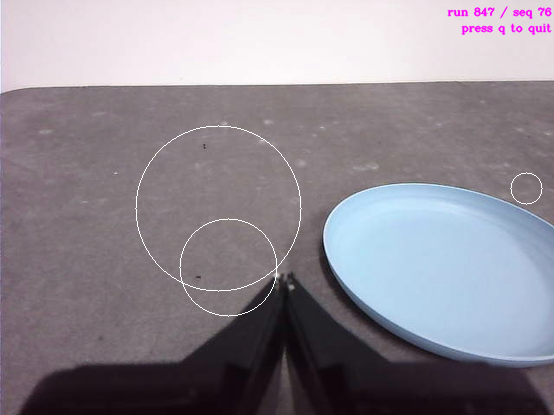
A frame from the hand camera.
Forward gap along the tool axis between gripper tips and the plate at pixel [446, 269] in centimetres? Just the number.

16.4

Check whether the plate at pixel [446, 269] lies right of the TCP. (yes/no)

yes

